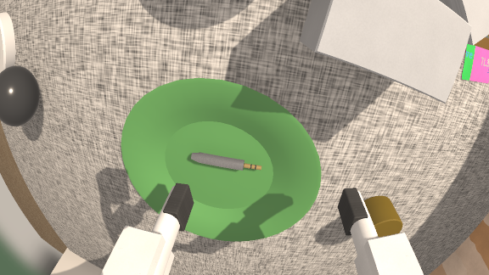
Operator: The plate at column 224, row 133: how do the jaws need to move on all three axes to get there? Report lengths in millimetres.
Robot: I'd say 31 millimeters left, 18 millimeters up and 47 millimeters forward.
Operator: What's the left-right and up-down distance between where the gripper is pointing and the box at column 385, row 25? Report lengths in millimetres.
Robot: Shift 51 millimeters right and 100 millimeters up.
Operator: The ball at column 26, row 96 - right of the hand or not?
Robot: no
